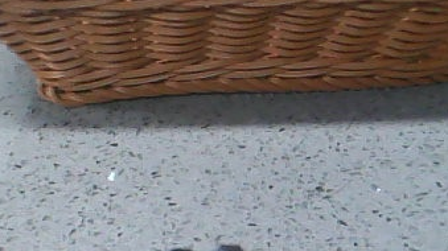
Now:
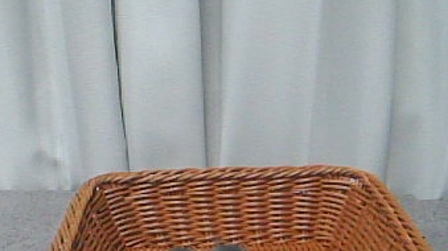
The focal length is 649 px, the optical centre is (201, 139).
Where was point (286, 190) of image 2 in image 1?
out of view
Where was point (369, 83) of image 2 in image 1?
out of view
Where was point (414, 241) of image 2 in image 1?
out of view
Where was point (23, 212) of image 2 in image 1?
out of view
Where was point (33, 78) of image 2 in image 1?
out of view
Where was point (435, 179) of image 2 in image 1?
out of view
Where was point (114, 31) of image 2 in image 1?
out of view
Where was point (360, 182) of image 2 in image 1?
out of view
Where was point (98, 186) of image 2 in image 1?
out of view
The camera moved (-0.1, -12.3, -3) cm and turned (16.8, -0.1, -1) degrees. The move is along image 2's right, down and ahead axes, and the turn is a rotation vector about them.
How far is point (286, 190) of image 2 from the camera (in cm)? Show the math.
In image 1: out of view, so can't triangulate
Depth by eye ≈ 54.1 cm
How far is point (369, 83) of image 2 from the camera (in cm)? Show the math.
In image 1: out of view, so can't triangulate
Depth by eye ≈ 63.6 cm
